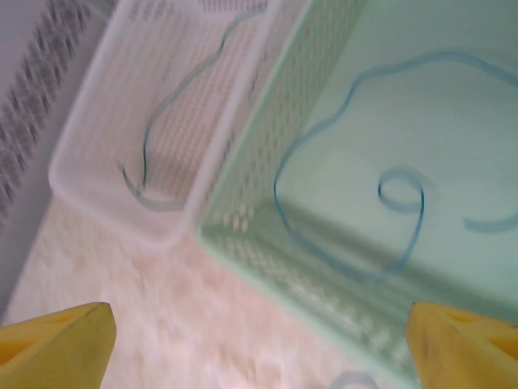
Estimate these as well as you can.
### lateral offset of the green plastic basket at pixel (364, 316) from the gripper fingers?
Right 3.4 inches.

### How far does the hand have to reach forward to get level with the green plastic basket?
About 4.9 inches.

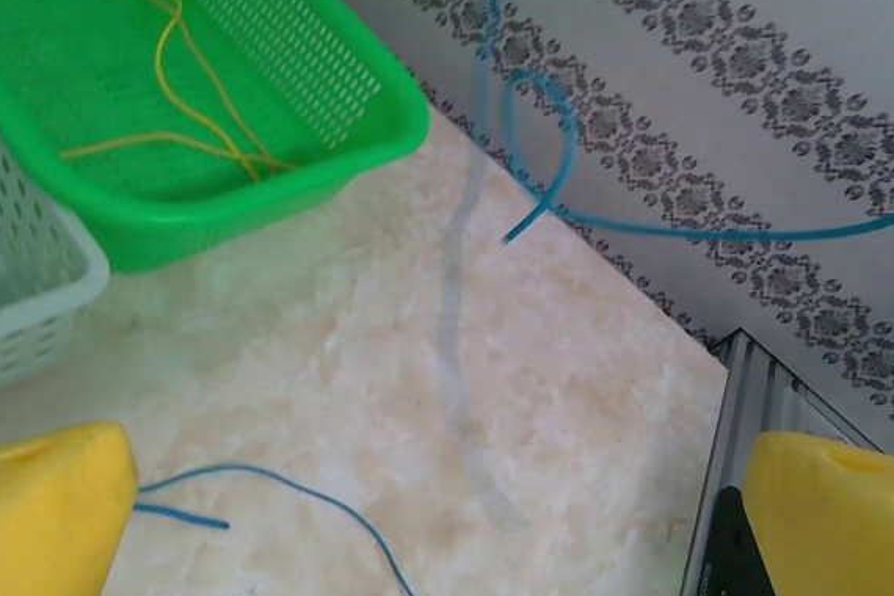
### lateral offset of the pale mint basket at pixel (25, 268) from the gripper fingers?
Left 8.1 inches.

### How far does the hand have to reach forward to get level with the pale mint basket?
About 7.7 inches.

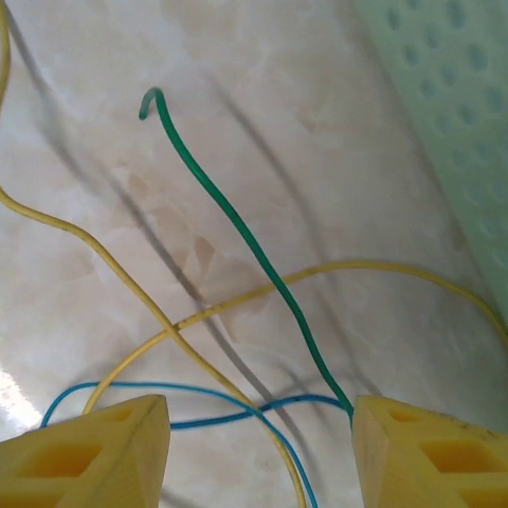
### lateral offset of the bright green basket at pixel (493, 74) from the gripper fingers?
Right 2.7 inches.

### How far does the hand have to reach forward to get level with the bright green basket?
About 2.4 inches.

